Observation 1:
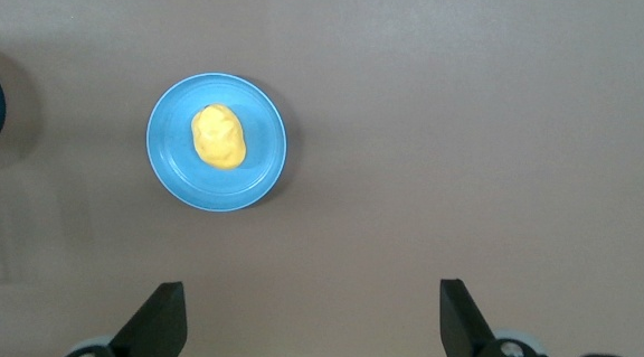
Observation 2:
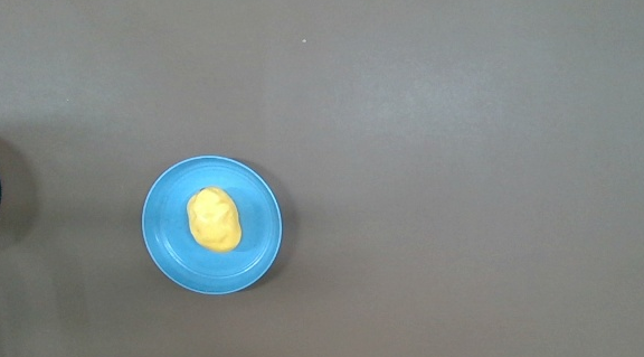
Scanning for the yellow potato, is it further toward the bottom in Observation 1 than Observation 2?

no

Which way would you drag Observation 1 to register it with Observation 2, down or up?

down

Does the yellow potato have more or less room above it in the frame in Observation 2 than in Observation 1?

more

